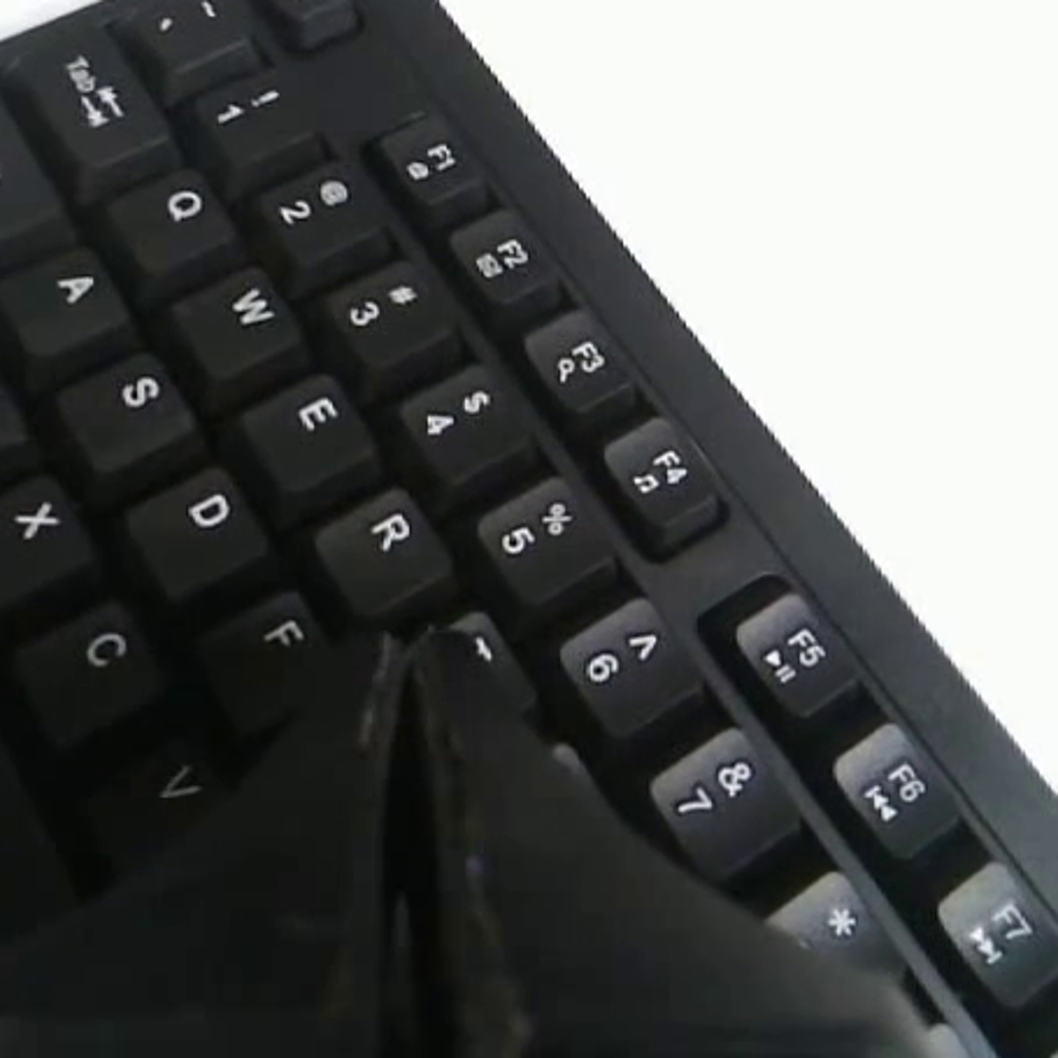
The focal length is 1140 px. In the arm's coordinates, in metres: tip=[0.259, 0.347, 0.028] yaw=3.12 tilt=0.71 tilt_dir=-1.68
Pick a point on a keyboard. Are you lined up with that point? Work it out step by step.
Keyboard: pixel (187, 338)
Where the gripper would land if it went straight down: (389, 785)
Offset right in the picture ~ -0.028 m
Offset up in the picture ~ 0.056 m
Picture right, in the arm's axes = (cos(yaw), sin(yaw)) = (cos(3.12), sin(3.12)) = (-1.000, 0.022)
Picture up, in the arm's axes = (-sin(yaw), cos(yaw)) = (-0.022, -1.000)
Move = offset right * picture right + offset up * picture up = -0.028 * (-1.000, 0.022) + 0.056 * (-0.022, -1.000) = (0.027, -0.057) m
New position = tip + move = (0.259, 0.347) + (0.027, -0.057) = (0.286, 0.290) m
Length of the move = sqrt(0.027**2 + (-0.057)**2) = 0.063 m
Lined up (within 0.02 m)? 0.063 >= 0.02, so no
